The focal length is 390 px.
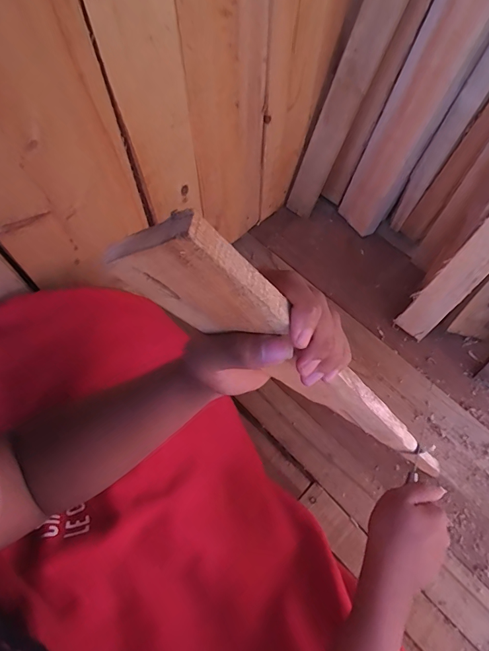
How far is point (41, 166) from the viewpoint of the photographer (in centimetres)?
41.4

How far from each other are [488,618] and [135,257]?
669mm

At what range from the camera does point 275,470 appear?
60.1 cm

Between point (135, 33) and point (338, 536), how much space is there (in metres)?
0.670

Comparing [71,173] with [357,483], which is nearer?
[71,173]

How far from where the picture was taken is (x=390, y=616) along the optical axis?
0.364 metres

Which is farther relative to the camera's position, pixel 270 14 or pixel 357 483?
pixel 357 483

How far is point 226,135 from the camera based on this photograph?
594 millimetres

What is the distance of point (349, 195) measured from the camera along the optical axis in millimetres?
812

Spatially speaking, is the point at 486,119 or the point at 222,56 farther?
the point at 486,119

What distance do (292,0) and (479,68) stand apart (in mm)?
320

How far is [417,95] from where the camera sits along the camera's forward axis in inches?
24.83

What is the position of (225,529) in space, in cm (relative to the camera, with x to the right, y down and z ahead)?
(-2.2, 24.1, 45.9)

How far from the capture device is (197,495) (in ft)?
1.501

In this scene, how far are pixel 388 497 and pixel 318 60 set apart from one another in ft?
2.126

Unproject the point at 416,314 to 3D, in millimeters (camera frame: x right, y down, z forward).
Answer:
(307, -19, 695)

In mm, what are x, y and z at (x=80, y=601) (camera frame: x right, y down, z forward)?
(-158, 267, 376)

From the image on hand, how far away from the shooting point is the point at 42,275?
50.8cm

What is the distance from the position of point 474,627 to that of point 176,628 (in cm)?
41.4

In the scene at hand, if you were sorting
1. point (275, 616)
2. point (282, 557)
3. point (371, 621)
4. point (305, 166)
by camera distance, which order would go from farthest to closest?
point (305, 166)
point (282, 557)
point (275, 616)
point (371, 621)

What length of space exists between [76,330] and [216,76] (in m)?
0.372

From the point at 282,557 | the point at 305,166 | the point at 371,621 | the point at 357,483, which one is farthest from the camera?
the point at 305,166

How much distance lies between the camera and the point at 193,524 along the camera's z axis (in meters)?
0.440
